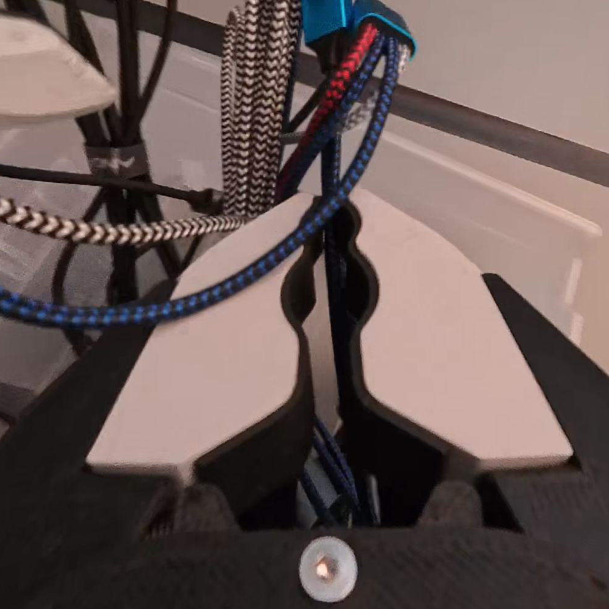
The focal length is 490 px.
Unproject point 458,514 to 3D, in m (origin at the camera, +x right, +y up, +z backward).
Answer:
(0.018, -0.024, -0.062)

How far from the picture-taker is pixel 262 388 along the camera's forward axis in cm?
7.8

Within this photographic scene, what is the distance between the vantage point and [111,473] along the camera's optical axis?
0.07 meters

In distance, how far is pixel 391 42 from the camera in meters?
0.11

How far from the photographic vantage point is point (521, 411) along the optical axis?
0.236ft

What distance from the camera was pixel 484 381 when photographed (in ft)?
0.25

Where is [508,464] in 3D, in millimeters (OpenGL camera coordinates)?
(27, -20, -67)

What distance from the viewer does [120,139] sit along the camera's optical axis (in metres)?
0.18

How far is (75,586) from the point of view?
0.06 m

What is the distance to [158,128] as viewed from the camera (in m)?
0.29

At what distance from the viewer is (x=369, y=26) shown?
105mm
